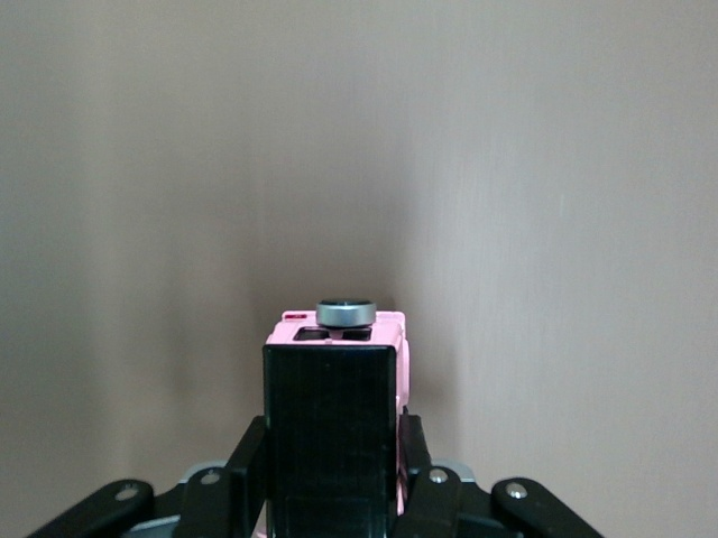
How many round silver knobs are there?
Just one
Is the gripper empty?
No, it is holding a pink and black object.
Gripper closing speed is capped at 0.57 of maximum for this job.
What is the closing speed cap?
0.57 of maximum
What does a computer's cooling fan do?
It moves air to carry heat away from the components.
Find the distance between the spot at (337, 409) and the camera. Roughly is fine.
137 mm from the camera.
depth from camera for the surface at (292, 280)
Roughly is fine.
That's 187 mm.
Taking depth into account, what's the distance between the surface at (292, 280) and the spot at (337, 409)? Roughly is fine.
68 mm or so.
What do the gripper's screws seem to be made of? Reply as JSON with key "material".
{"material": "metal"}
